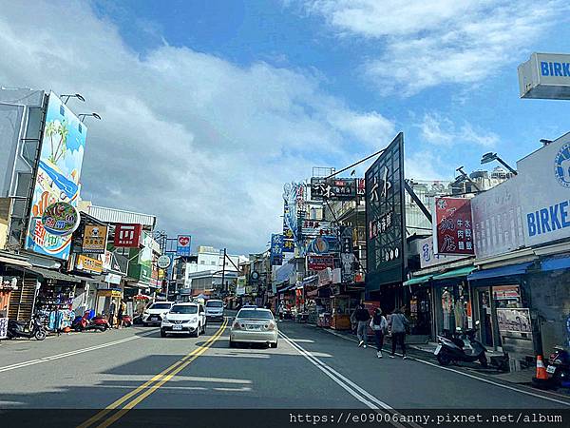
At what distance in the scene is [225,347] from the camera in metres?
17.8

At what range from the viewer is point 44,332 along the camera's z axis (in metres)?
21.0

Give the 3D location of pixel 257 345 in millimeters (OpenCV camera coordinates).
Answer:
(-1084, 5270, 18812)

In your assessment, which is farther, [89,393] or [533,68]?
[533,68]

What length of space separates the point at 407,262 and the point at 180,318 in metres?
11.9

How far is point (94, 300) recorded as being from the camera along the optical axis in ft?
115

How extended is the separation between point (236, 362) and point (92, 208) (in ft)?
143

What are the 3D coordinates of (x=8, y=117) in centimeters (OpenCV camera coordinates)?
(-1432, -498, 2428)

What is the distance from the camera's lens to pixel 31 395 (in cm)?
795

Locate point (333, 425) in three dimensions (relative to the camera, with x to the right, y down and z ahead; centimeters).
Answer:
(67, 289, 642)

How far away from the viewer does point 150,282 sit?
53094mm

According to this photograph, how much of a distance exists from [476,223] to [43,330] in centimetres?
1897

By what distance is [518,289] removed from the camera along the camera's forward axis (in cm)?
1559

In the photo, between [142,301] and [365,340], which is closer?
[365,340]

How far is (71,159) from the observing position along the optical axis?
2678cm

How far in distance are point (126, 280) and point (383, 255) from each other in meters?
24.5

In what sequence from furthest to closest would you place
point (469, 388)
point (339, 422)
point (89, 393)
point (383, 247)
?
point (383, 247), point (469, 388), point (89, 393), point (339, 422)

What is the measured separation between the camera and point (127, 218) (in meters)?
56.7

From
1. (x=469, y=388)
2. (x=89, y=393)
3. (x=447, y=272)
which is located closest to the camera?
(x=89, y=393)

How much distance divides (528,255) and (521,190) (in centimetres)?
219

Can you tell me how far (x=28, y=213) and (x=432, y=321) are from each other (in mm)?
19991

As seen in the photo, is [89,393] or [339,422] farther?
[89,393]

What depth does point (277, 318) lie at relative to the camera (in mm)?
58000
